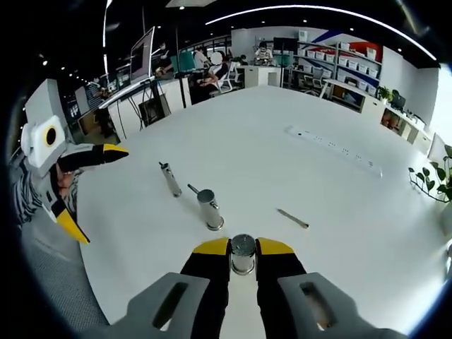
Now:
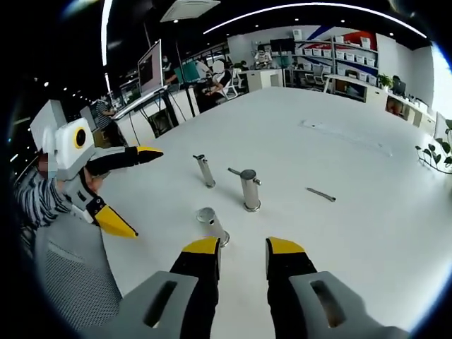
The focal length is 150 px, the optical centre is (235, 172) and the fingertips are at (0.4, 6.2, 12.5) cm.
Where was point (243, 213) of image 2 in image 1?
[204, 231]
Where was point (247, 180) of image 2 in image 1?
[203, 203]
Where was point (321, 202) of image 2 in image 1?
[292, 228]
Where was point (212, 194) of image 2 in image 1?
[177, 204]
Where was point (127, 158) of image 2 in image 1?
[94, 156]
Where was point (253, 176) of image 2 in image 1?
[211, 199]
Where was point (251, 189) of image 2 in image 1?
[209, 211]
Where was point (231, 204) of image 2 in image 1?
[193, 219]
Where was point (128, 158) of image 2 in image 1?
[95, 157]
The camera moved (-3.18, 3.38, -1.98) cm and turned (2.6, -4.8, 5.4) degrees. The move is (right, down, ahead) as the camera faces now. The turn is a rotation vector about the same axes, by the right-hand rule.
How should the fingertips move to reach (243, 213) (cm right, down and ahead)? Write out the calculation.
Match in image 1: (204, 231)
Lens distortion: too large to triangulate
Depth by eye ≈ 21.5 cm
Right of the camera = (x − centre x) × depth ÷ focal length = (243 − 235) × 21.5 ÷ 150 = 1.1 cm
Down from the camera = (y − centre y) × depth ÷ focal length = (213 − 172) × 21.5 ÷ 150 = 5.9 cm
From the fingertips = (right, down, depth) − fingertips = (1.1, 5.9, 21.5) − (0.4, 6.2, 12.5) = (0.7, -0.3, 9.0) cm
Would the fingertips close on that exact spot? no
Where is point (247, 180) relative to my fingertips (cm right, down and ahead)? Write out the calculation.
Match in image 1: (203, 203)
Lens distortion: small
Corrected for the turn = (203, 203) rotated by (-2.6, 4.8, -5.4) degrees = (219, 212)
Disparity in y = 212 − 180 = 32 px
Pixels from centre = 212 − 172 = 40 px
Depth = (focal length × move down − pixels from centre × move ahead) ÷ disparity = (150 × 3.38 − 40 × (-1.98)) ÷ 32 = (507 − (-79.2)) ÷ 32 = 586.2 ÷ 32 = 18.3 cm
Right of the camera = (x − centre x) × depth ÷ focal length = (247 − 235) × 18.3 ÷ 150 = 1.5 cm
Down from the camera = (y − centre y) × depth ÷ focal length = (180 − 172) × 18.3 ÷ 150 = 1.0 cm
From the fingertips = (right, down, depth) − fingertips = (1.5, 1.0, 18.3) − (0.4, 6.2, 12.5) = (1.1, -5.2, 5.8) cm
Would the fingertips close on that exact spot? no
